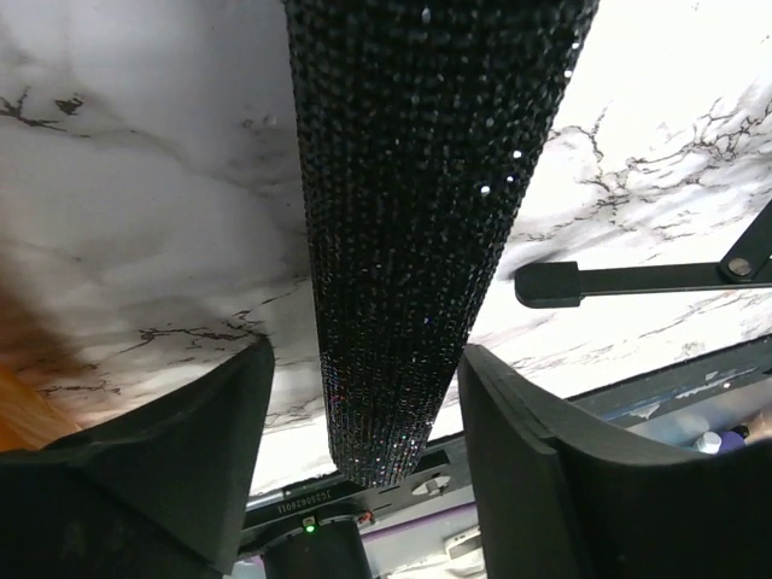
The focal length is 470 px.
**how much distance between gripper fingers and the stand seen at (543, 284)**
6.5 centimetres.

